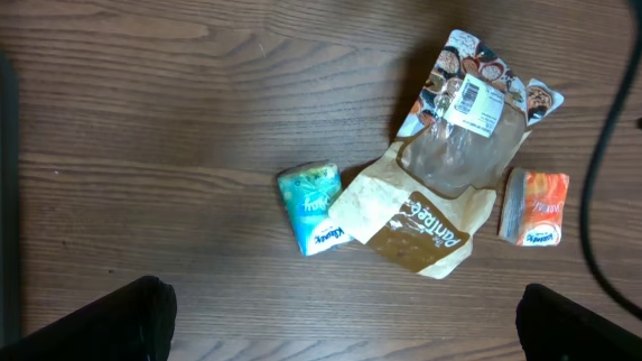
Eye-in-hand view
Determine if the end effector, advanced 0.12 m along its pointing direction, would still be short of the white barcode label located at <474, 111>. Yes or no?
Answer:
yes
Is the packet located at <412, 207> less than 0.09 m from the gripper's fingertips? Yes or no?
Answer:
no
I need to line up with the orange snack bag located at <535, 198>. How far sideways, in metres? Use signs: + is right.
Answer:
+0.184
I want to know how far the orange snack bag is from the camera. Give it in metres.
Answer:
0.349
Lateral offset direction of the white barcode label located at <474, 111> relative to the TCP: left or right?
Answer:
right
